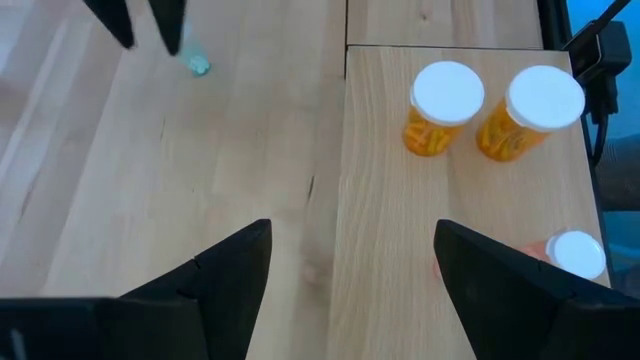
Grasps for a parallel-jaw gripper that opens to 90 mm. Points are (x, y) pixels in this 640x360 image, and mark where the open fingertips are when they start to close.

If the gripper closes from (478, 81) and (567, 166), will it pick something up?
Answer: Yes

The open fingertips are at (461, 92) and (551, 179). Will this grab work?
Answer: No

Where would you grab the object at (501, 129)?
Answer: [[486, 89], [564, 150]]

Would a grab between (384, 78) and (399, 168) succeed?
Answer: No

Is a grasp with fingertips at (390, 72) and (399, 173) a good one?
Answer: No

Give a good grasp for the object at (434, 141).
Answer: [[418, 68], [440, 169]]

